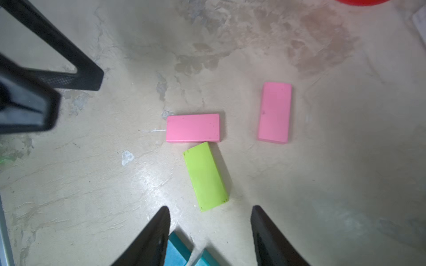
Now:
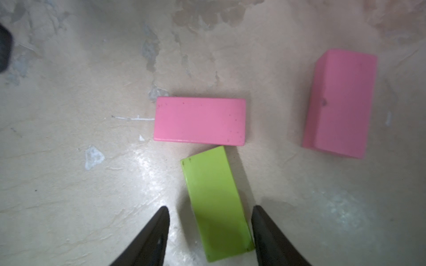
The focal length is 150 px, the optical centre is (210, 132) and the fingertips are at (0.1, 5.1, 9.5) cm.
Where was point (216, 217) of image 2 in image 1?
[204, 185]
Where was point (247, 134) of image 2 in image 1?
[222, 134]
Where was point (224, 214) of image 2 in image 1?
[209, 182]
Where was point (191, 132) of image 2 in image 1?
[189, 135]
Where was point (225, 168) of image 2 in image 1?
[208, 155]
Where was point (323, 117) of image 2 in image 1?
[263, 121]
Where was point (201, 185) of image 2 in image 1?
[194, 167]
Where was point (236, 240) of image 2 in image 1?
[217, 197]
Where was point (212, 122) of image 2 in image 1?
[200, 128]
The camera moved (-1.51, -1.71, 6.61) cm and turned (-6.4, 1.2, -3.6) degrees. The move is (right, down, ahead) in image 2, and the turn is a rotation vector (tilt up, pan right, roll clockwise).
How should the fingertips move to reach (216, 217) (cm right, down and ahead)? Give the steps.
In image 1: (204, 185)
Lens distortion: small
With the camera's turn undone = (204, 185) rotated by (6.4, -1.2, 3.6) degrees = (198, 166)
Disparity in y = 166 − 217 = -51 px
Pixels from centre = 166 − 132 = 34 px
Depth = (focal length × move down − pixels from centre × move ahead) ÷ disparity = (150 × (-1.71) − 34 × 6.61) ÷ (-51) = (-256.5 − 224.74) ÷ (-51) = -481.24 ÷ (-51) = 9.4 cm
Right of the camera ≈ 0.4 cm
Down from the camera ≈ 5.1 cm
From the fingertips = (right, down, depth) − fingertips = (0.4, 5.1, 9.4) − (0.1, 5.1, 9.5) = (0.3, 0.0, -0.1) cm
Between the fingers? yes
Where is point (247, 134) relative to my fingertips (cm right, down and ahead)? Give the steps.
In image 1: (222, 134)
Lens distortion: small
With the camera's turn undone = (222, 134) rotated by (6.4, -1.2, 3.6) degrees = (219, 118)
Disparity in x = 219 − 247 = -28 px
Pixels from centre = 219 − 210 = 9 px
Depth = (focal length × move right − pixels from centre × move ahead) ÷ disparity = (150 × (-1.51) − 9 × 6.61) ÷ (-28) = (-226.5 − 59.49) ÷ (-28) = -285.99 ÷ (-28) = 10.2 cm
Right of the camera = (x − centre x) × depth ÷ focal length = (247 − 210) × 10.2 ÷ 150 = 2.5 cm
Down from the camera = (y − centre y) × depth ÷ focal length = (134 − 132) × 10.2 ÷ 150 = 0.1 cm
From the fingertips = (right, down, depth) − fingertips = (2.5, 0.1, 10.2) − (0.1, 5.1, 9.5) = (2.4, -5.0, 0.7) cm
Between the fingers? no
